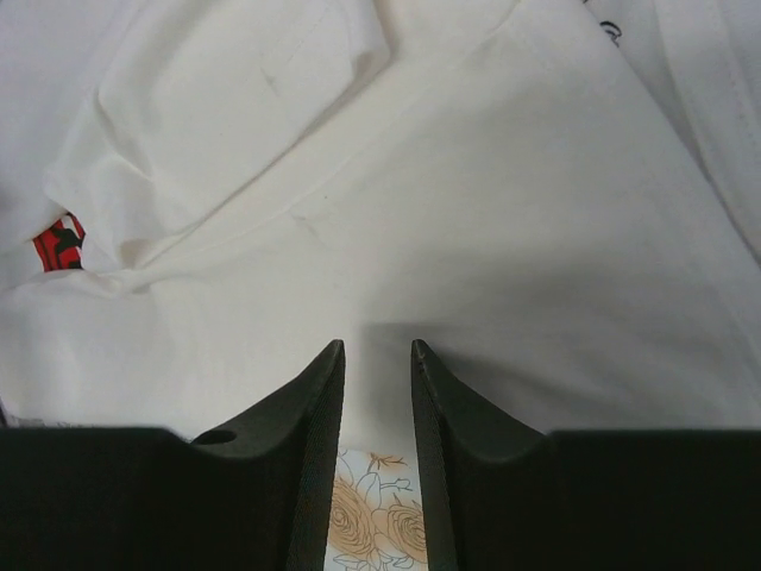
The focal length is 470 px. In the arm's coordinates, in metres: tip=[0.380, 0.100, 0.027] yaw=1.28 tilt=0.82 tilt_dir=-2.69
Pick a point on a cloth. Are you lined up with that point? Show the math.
Cloth: pixel (503, 205)
Where the gripper would land if lowered vertically: (401, 336)
Gap right in the picture ≈ 0.033 m
Gap up in the picture ≈ 0.047 m
Picture right, in the arm's axes = (cos(yaw), sin(yaw)) = (cos(1.28), sin(1.28)) = (0.287, 0.958)
Picture up, in the arm's axes = (-sin(yaw), cos(yaw)) = (-0.958, 0.287)
Move = gap right · picture right + gap up · picture up = 0.033 · (0.287, 0.958) + 0.047 · (-0.958, 0.287) = (-0.036, 0.045) m
Target = tip + move = (0.380, 0.100) + (-0.036, 0.045) = (0.344, 0.145) m
Length of the move = √((-0.036)² + 0.045²) = 0.058 m
Lined up (within 0.02 m)? 0.058 ≥ 0.02, so no
